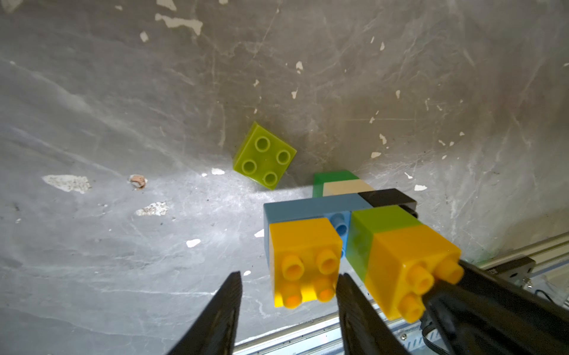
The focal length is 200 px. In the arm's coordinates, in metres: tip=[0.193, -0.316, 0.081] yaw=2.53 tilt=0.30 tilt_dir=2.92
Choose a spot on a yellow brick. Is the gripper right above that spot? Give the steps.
Yellow brick: at (305, 247)
Going straight down, the gripper lands at: (286, 286)
Error right in the picture ≈ 0.008 m
Error up in the picture ≈ 0.022 m
Picture right, in the arm's axes = (cos(yaw), sin(yaw)) = (cos(2.53), sin(2.53)) = (-0.819, 0.574)
Picture up, in the arm's axes = (-sin(yaw), cos(yaw)) = (-0.574, -0.819)
Move = error right × picture right + error up × picture up = 0.008 × (-0.819, 0.574) + 0.022 × (-0.574, -0.819) = (-0.019, -0.013) m
Target = tip + move = (0.193, -0.316) + (-0.019, -0.013) = (0.174, -0.329) m
Length of the move = √((-0.019)² + (-0.013)²) = 0.023 m
Lined up (within 0.02 m)? 0.023 ≥ 0.02, so no
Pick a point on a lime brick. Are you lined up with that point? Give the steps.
Lime brick: at (263, 157)
Going straight down, the gripper lands at: (286, 286)
Error right in the picture ≈ 0.001 m
Error up in the picture ≈ 0.045 m
Picture right, in the arm's axes = (cos(yaw), sin(yaw)) = (cos(2.53), sin(2.53)) = (-0.819, 0.574)
Picture up, in the arm's axes = (-sin(yaw), cos(yaw)) = (-0.574, -0.819)
Move = error right × picture right + error up × picture up = 0.001 × (-0.819, 0.574) + 0.045 × (-0.574, -0.819) = (-0.027, -0.036) m
Target = tip + move = (0.193, -0.316) + (-0.027, -0.036) = (0.166, -0.352) m
Length of the move = √((-0.027)² + (-0.036)²) = 0.045 m
Lined up (within 0.02 m)? 0.045 ≥ 0.02, so no
